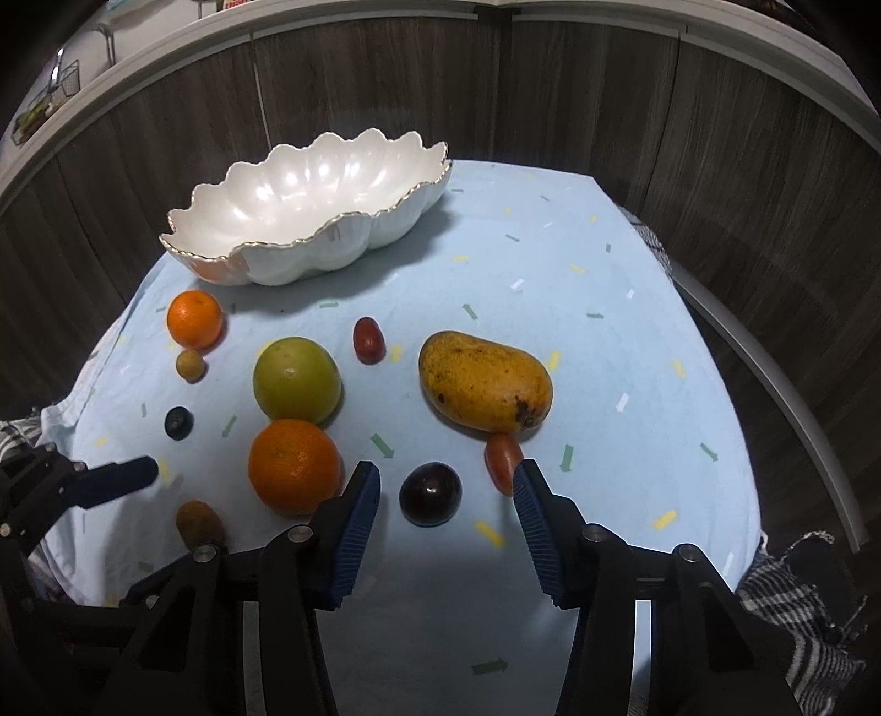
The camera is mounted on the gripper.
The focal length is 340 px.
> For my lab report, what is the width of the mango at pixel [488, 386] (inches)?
Approximately 1.7in.
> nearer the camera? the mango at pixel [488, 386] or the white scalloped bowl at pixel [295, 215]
the mango
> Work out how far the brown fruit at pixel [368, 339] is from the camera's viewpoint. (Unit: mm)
Around 197mm.
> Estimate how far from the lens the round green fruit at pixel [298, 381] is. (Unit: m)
Roughly 0.151m.
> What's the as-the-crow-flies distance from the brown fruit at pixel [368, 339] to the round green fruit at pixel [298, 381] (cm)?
Close to 5.8cm.
